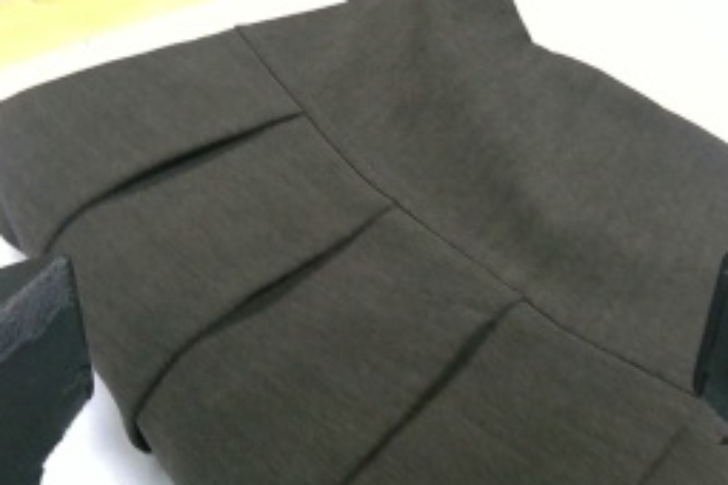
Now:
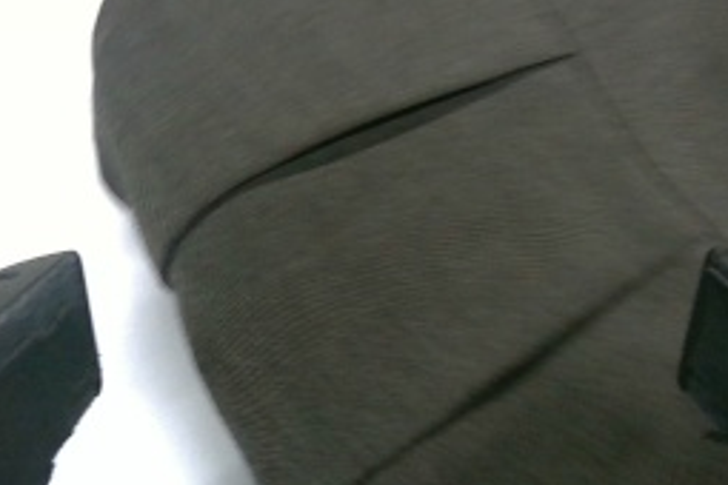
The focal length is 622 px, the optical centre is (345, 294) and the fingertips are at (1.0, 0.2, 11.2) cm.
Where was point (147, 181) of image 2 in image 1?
[27, 214]
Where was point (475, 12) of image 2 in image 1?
[237, 94]
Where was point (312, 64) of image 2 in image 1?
[133, 131]
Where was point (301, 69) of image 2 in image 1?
[125, 135]
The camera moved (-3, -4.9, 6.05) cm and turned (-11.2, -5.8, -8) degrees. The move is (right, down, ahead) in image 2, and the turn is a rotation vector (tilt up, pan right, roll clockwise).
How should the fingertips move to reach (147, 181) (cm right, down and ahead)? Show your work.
Match in image 1: (27, 214)
Lens distortion: small
With the camera's turn undone = (27, 214) rotated by (11.2, 5.8, 8) degrees = (111, 52)
Disparity in y = 52 - 181 = -129 px
Pixels from centre = 52 - 294 = -242 px
Depth = (focal length × move down - pixels from centre × move ahead) / disparity = (622 × (-4.9) - (-242) × 6.05) / (-129) = (-3047.8 - (-1464.1)) / (-129) = -1583.7 / (-129) = 12.3 cm
Right of the camera = (x - centre x) × depth / focal length = (147 - 345) × 12.3 / 622 = -3.9 cm
Down from the camera = (y - centre y) × depth / focal length = (181 - 294) × 12.3 / 622 = -2.2 cm
Offset = (right, down, depth) - fingertips = (-3.9, -2.2, 12.3) - (1.0, 0.2, 11.2) = (-4.9, -2.4, 1.1) cm
If I closed now, would that point be between the fingertips? no
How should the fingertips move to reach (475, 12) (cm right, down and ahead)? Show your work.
Match in image 1: (237, 94)
Lens distortion: small
With the camera's turn undone = (237, 94) rotated by (11.2, 5.8, 8) degrees = (334, -58)
Disparity in x = 334 - 475 = -141 px
Pixels from centre = 334 - 345 = -11 px
Depth = (focal length × move right - pixels from centre × move ahead) / disparity = (622 × (-3) - (-11) × 6.05) / (-141) = (-1866 - (-66.55)) / (-141) = -1799.45 / (-141) = 12.8 cm
Right of the camera = (x - centre x) × depth / focal length = (475 - 345) × 12.8 / 622 = 2.7 cm
Down from the camera = (y - centre y) × depth / focal length = (12 - 294) × 12.8 / 622 = -5.8 cm
Offset = (right, down, depth) - fingertips = (2.7, -5.8, 12.8) - (1.0, 0.2, 11.2) = (1.7, -6.0, 1.6) cm
If I closed now, would that point be between the fingertips? no
